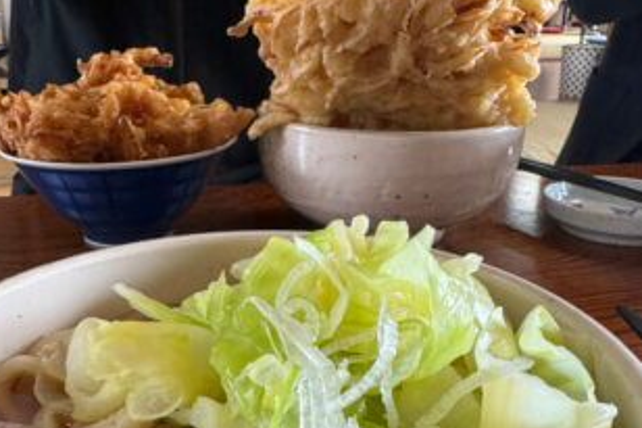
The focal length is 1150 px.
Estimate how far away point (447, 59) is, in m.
0.686
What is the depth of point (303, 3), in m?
0.699
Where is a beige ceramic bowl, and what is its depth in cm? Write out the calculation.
Position in the image: (390, 172)
Edges: (263, 170), (513, 172)
Size in the image = sqrt((513 - 263)^2 + (172 - 170)^2) = 250 px
Physical size ≈ 15.2 cm
Distance = focal length * physical size / size in the image = 1150 * 15.2 / 250 = 69.9 cm
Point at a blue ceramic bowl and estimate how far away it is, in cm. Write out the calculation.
Position in the image: (121, 193)
Edges: (38, 193), (201, 188)
Size in the image = sqrt((201 - 38)^2 + (193 - 188)^2) = 163 px
Physical size ≈ 10.0 cm
Distance = focal length * physical size / size in the image = 1150 * 10.0 / 163 = 70.6 cm
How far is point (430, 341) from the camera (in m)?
0.443
